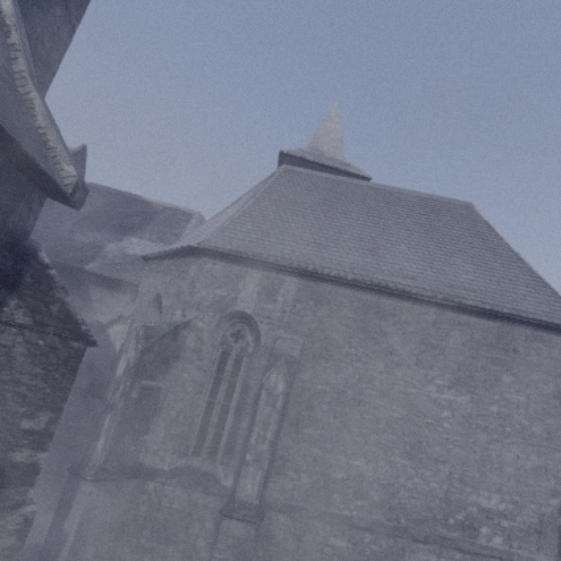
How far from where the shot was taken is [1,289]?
651cm

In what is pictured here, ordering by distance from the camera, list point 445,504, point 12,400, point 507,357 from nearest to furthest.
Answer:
point 12,400 → point 445,504 → point 507,357

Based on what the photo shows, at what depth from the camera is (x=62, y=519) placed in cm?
858

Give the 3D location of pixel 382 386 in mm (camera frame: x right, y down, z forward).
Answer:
(2417, 2485, 9632)

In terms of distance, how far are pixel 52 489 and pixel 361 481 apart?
25.4 feet

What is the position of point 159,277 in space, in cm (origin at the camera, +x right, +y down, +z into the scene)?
(-324, -5, 1203)

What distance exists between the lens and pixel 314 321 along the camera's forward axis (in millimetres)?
10262

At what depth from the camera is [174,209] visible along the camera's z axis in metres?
20.2

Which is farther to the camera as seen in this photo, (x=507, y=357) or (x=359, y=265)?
(x=359, y=265)

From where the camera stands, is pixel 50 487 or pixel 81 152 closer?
pixel 50 487

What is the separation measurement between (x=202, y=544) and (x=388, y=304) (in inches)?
264

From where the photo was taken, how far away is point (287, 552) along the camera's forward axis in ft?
28.7

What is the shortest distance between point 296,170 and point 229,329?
673 cm

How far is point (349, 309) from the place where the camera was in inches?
403

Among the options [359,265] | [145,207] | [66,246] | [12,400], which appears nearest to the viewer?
[12,400]

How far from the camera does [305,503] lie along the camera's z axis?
9.10 m

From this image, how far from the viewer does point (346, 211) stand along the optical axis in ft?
42.9

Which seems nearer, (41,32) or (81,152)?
(41,32)

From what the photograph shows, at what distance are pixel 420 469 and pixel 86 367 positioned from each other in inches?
352

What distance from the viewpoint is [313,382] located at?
985 centimetres

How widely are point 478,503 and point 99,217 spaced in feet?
55.3

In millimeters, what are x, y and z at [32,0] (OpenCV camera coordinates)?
(-5018, -5740, 9536)

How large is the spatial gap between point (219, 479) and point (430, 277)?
277 inches
